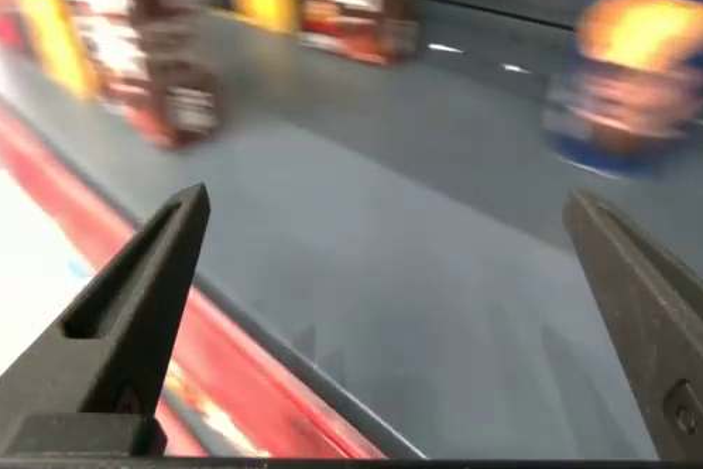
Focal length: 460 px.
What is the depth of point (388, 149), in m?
0.326
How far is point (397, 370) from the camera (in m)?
0.201
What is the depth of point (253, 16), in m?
0.523
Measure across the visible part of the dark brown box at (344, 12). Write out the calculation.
Physical span ≈ 12.1 cm
Endpoints: (299, 12), (415, 12)
Span in pixels = 415 - 299 = 116 px
